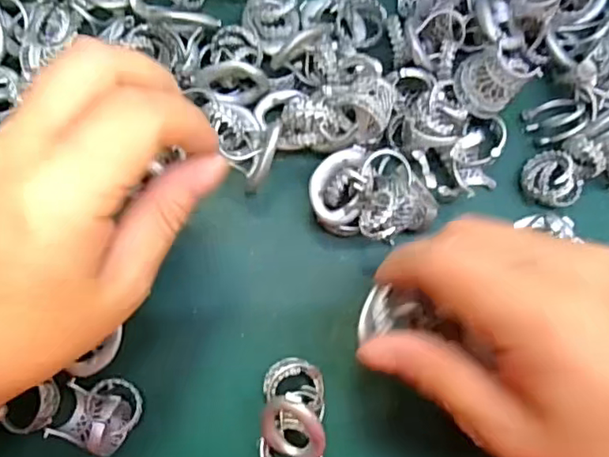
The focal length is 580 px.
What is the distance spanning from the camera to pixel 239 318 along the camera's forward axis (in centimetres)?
27.4

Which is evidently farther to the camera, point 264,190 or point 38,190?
point 264,190

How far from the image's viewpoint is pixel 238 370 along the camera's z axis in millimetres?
270

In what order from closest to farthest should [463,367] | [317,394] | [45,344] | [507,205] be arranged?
[45,344]
[463,367]
[317,394]
[507,205]

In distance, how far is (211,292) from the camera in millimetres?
276

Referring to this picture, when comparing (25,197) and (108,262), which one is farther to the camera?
(108,262)

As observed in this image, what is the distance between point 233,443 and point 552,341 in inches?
6.16

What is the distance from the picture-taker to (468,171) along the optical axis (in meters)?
0.293

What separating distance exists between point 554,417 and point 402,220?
4.60 inches

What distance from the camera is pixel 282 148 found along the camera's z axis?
0.285 m

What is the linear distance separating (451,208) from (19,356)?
207mm

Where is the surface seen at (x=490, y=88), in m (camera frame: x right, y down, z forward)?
(0.087, -0.065, 0.278)

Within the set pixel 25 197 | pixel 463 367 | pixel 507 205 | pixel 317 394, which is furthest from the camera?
pixel 507 205

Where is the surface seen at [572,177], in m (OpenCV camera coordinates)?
(0.125, -0.024, 0.281)

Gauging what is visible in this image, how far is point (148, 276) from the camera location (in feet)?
0.621

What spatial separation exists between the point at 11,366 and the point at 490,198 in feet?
0.749

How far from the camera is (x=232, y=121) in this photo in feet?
0.865

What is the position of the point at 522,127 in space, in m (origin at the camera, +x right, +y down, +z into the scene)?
(0.109, -0.051, 0.300)

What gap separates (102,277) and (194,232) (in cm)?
10.5

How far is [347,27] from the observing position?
0.981 ft

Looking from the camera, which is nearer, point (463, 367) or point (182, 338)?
point (463, 367)

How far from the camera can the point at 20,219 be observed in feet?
0.500

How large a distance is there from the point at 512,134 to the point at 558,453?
0.558ft
